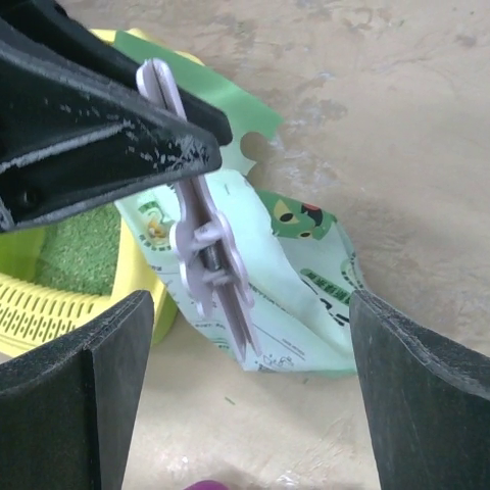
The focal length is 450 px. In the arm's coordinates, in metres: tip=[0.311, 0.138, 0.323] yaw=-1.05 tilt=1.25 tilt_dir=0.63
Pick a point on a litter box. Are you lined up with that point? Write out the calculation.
Litter box: pixel (16, 313)
Going straight down, the gripper lands at: (333, 353)
Gap right in the picture: about -0.335 m
Gap up in the picture: about 0.057 m
Picture right, in the arm's axes = (cos(yaw), sin(yaw)) = (cos(-1.05), sin(-1.05)) = (0.498, -0.867)
Picture up, in the arm's axes = (-sin(yaw), cos(yaw)) = (0.867, 0.498)
Move = gap right * picture right + gap up * picture up = -0.335 * (0.498, -0.867) + 0.057 * (0.867, 0.498) = (-0.117, 0.319) m
Goal = tip + move = (0.311, 0.138) + (-0.117, 0.319) = (0.194, 0.457) m
Distance to move = sqrt((-0.117)^2 + 0.319^2) = 0.340 m
Lined up (within 0.02 m)? 0.340 >= 0.02, so no
